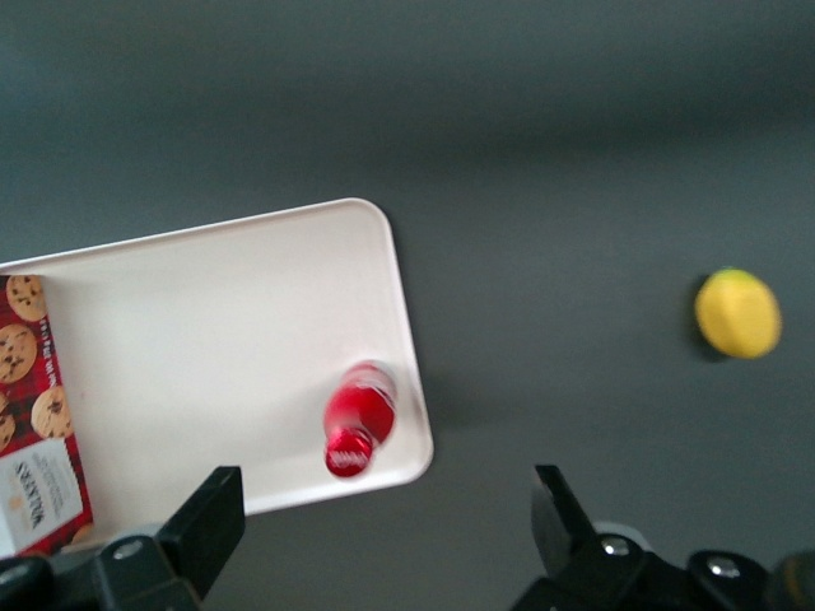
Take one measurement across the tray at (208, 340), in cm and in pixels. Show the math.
True span ≈ 31.5 cm
Opposite edges: (68, 400), (410, 335)
Apparent span = √((410 - 68)² + (400 - 335)²) = 348 px
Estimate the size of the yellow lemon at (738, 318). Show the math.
True span ≈ 7.9 cm
Opposite edges: (738, 270), (738, 357)
Apparent span = 357 - 270 = 87 px
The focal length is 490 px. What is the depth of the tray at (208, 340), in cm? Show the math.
Distance from the camera = focal length · true span / apparent span = 490 · 31.5 / 348 = 44.4 cm
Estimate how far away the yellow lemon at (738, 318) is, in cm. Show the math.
Distance from the camera = focal length · true span / apparent span = 490 · 7.9 / 87 = 44.5 cm
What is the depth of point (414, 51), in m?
0.448
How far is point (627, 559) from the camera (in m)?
0.090
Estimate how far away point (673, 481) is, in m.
0.479
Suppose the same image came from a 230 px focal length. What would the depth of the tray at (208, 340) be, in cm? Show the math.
Distance from the camera = focal length · true span / apparent span = 230 · 31.5 / 348 = 20.8 cm
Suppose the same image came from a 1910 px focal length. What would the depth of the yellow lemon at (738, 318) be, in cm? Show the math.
Distance from the camera = focal length · true span / apparent span = 1910 · 7.9 / 87 = 173.4 cm
